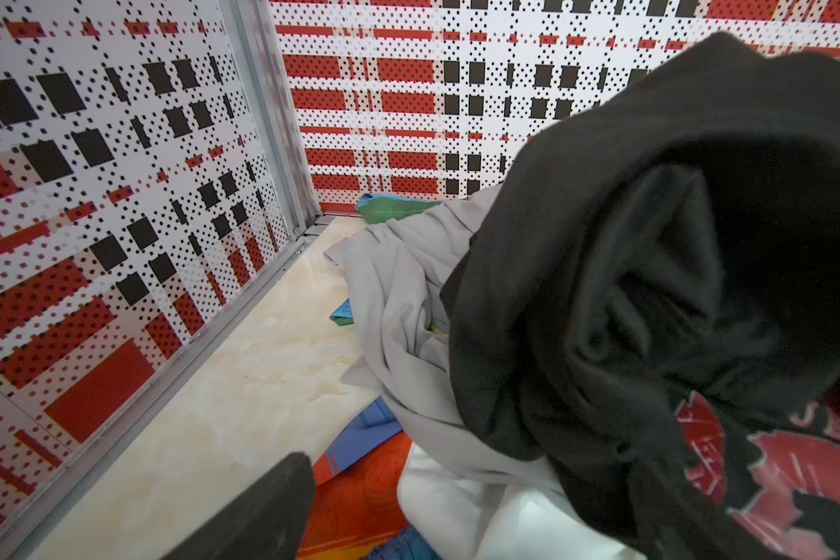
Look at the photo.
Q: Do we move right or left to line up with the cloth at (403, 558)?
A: left
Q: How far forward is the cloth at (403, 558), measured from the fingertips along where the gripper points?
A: ~0.8 in
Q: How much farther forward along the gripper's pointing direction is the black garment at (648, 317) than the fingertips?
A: ~0.5 in
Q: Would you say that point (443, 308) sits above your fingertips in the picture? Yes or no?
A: yes
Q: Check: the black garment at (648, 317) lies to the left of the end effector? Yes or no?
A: no
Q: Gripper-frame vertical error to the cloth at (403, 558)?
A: down: 3.3 in
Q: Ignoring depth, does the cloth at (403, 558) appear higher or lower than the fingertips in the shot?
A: lower
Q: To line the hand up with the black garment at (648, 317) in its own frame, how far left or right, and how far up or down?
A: right: 1.9 in, then up: 1.6 in
